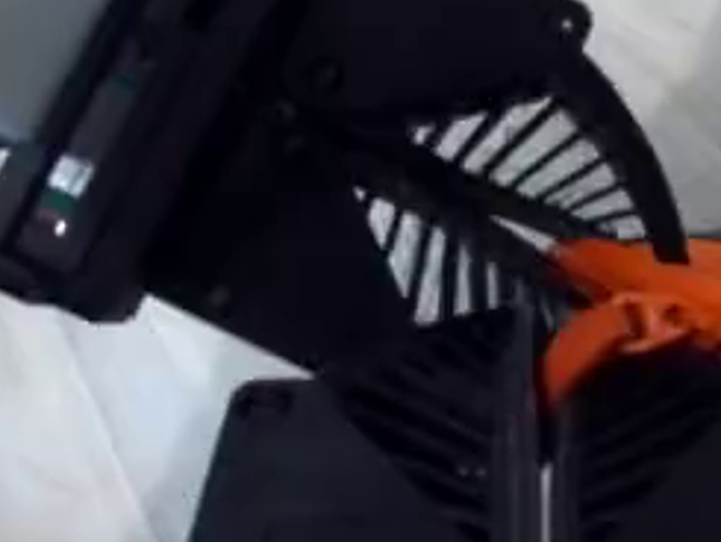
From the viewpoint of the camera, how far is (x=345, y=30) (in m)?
0.197

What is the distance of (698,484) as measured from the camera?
4.99 inches

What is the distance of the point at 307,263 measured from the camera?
0.195 m

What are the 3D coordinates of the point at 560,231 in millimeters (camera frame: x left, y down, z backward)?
(-41, -8, -218)

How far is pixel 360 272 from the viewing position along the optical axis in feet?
0.639

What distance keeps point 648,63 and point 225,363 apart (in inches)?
6.92

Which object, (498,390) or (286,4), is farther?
(286,4)

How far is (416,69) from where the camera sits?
0.646 ft

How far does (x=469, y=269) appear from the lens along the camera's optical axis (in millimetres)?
216

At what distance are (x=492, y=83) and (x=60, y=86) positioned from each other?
74mm

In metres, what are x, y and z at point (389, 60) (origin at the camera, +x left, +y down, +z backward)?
(-0.006, -0.038, -0.197)

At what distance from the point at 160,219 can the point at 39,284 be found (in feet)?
0.070

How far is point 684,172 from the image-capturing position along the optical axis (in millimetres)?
305

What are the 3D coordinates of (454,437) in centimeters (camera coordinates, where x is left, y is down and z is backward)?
(-1.3, 2.2, -14.4)

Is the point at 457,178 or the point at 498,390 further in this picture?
the point at 457,178

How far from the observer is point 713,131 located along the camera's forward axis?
0.303 metres

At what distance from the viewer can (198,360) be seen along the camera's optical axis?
39.1 cm

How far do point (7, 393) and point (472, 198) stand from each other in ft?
0.935

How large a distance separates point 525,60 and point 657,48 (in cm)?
14.3
